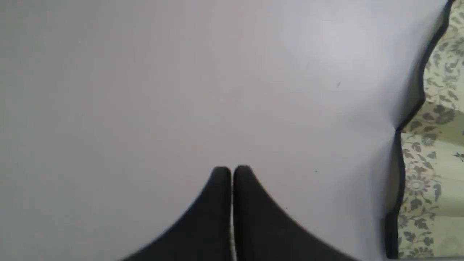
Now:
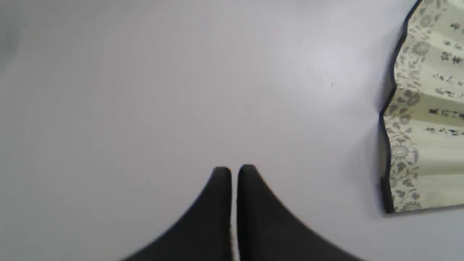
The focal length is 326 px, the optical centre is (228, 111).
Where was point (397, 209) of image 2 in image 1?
[402, 255]
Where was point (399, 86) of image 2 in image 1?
[429, 98]
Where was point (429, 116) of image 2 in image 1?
[461, 138]
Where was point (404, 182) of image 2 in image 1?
[416, 222]
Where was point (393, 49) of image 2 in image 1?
[425, 44]
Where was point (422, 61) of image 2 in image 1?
[462, 64]
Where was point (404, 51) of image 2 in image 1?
[440, 48]
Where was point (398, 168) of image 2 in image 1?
[411, 205]
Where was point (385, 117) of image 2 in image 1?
[404, 134]
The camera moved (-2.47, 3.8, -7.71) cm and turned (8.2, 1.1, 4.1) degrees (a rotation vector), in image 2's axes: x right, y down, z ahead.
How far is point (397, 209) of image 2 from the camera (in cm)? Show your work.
Same point in image 1: (402, 255)
Lens distortion: small
Corrected for the turn = (402, 255) rotated by (-8.2, -1.1, -4.1) degrees = (419, 299)
Parallax in y = 299 - 209 = 90 px
Pixels from centre = 299 - 111 = 188 px
Depth = (focal length · move down - pixels from centre · move ahead) / parallax = (326 · 3.8 - 188 · (-7.71)) / 90 = (1238.8 - (-1449.48)) / 90 = 2688.28 / 90 = 29.9 cm
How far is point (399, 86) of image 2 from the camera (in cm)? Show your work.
Same point in image 1: (429, 98)
Lens distortion: small
Corrected for the turn = (429, 98) rotated by (-8.2, -1.1, -4.1) degrees = (421, 131)
Parallax in y = 131 - 86 = 45 px
Pixels from centre = 131 - 111 = 20 px
Depth = (focal length · move down - pixels from centre · move ahead) / parallax = (326 · 3.8 - 20 · (-7.71)) / 45 = (1238.8 - (-154.2)) / 45 = 1393 / 45 = 31.0 cm
